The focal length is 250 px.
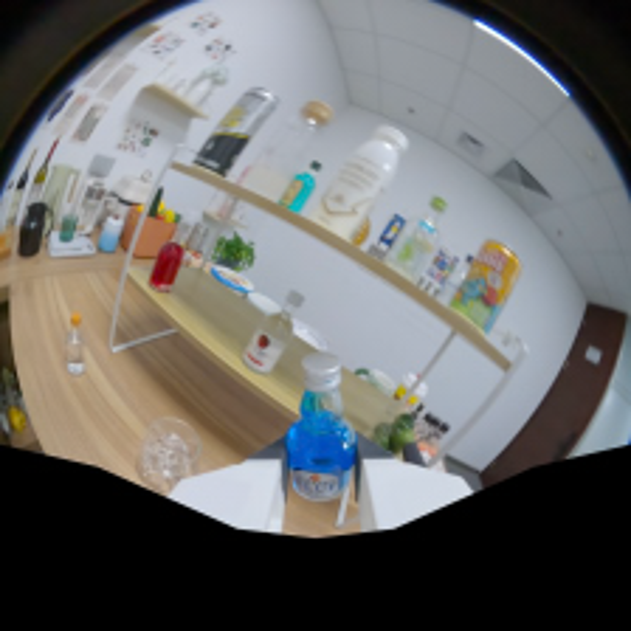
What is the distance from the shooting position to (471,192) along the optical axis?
5.498 ft

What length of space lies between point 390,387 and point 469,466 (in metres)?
2.631

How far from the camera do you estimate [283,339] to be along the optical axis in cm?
25.8

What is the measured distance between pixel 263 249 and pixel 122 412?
206.3cm

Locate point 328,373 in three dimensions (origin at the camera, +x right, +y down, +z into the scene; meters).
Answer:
(0.005, 0.021, 0.089)

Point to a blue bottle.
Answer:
(319, 449)

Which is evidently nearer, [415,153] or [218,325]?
[218,325]

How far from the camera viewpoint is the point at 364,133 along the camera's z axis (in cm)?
178.9

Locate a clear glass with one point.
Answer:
(167, 454)

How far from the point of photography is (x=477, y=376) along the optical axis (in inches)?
75.33

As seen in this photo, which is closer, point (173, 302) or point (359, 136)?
point (173, 302)

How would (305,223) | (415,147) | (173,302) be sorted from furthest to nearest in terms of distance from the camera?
(415,147), (173,302), (305,223)

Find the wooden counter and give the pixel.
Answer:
(85, 423)

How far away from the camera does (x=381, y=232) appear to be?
1.898 metres

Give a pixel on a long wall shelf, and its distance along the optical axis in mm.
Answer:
[353, 254], 207 mm

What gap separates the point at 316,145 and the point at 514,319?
8.155ft

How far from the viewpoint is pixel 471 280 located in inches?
8.06

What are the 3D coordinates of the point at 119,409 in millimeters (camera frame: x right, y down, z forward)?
(-280, 133, 246)

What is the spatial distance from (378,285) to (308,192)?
1.744 metres

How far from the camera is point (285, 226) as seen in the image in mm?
2080

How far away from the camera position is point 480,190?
1648mm
